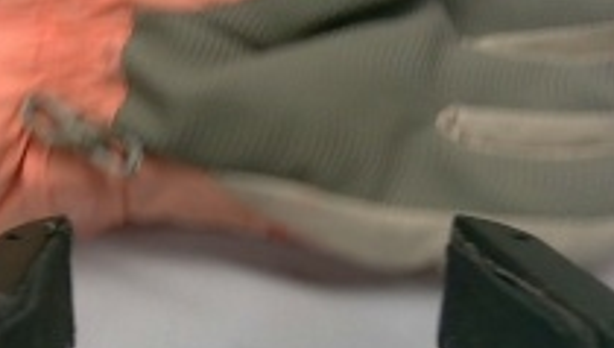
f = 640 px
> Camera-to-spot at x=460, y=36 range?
The camera is 17.1cm from the spot at x=460, y=36.
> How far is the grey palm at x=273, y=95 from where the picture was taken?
Roughly 14.0cm from the viewpoint.
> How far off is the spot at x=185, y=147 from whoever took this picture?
That's 13.7cm.
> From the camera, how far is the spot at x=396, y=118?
15.0cm.
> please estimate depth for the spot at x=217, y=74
Roughly 14.0cm from the viewpoint.
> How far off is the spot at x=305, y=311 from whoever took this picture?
The spot at x=305, y=311 sits about 15.8cm away.
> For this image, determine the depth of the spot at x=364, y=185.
It's about 14.6cm away.
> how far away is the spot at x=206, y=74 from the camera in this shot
The depth is 14.0cm.
